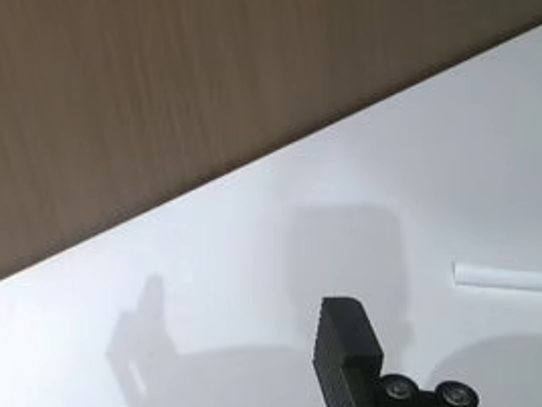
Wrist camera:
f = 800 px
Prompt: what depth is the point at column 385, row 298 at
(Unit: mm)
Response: roughly 359 millimetres

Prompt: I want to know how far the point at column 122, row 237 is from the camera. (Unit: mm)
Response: roughly 421 millimetres

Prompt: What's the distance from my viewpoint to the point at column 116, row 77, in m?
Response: roughly 0.393 metres

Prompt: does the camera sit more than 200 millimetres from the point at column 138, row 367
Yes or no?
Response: yes

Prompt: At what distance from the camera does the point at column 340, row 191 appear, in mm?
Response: roughly 430 millimetres

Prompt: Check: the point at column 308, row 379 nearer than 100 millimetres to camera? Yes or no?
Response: no

